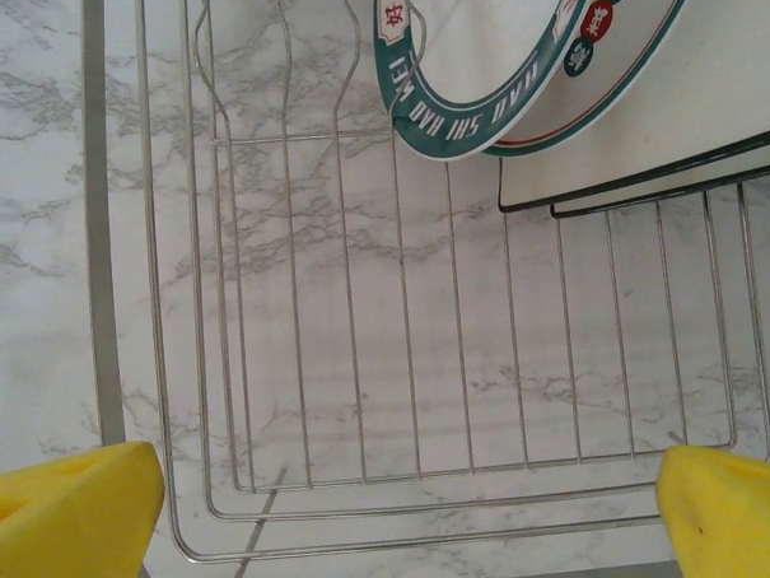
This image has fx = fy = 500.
Query: In the wrist image, what vertical offset does the round plate at pixel [484, 43] have from the end effector's pointing axis (millimeters)? A rough figure will do.
Result: Up by 73 mm
Query: In the wrist image, what vertical offset does the square plate at pixel [713, 108] have from the end effector's pointing axis (millimeters)? A rough figure will do.
Result: Up by 52 mm
Query: How far ahead of the fingertips is the square plate at pixel [713, 108], measured along the gripper's pointing direction (millimeters)? A rough figure will do.
Result: 122 mm
Query: In order to align with the square plate at pixel [713, 108], should the arm translate left or right?
Result: Right
